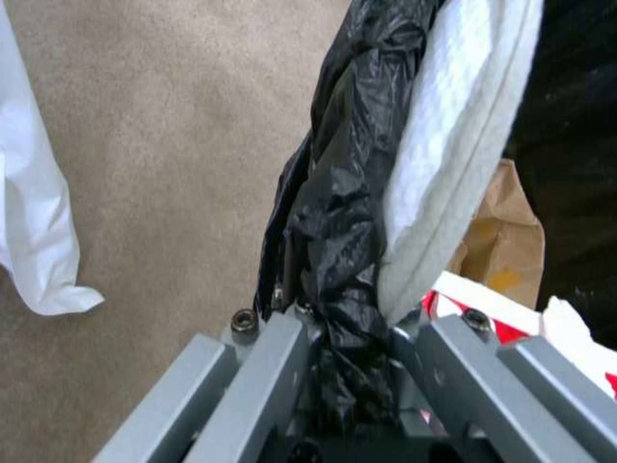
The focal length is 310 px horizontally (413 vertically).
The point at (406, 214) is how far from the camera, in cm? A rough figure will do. Roughly 10 centimetres
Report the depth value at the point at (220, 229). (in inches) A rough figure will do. Roughly 24 inches
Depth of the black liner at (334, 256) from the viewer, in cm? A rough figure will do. Roughly 10 centimetres
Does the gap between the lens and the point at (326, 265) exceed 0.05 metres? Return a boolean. True
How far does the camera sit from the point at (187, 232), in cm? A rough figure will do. Roughly 57 centimetres
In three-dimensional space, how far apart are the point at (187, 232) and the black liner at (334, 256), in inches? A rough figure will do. Roughly 21 inches
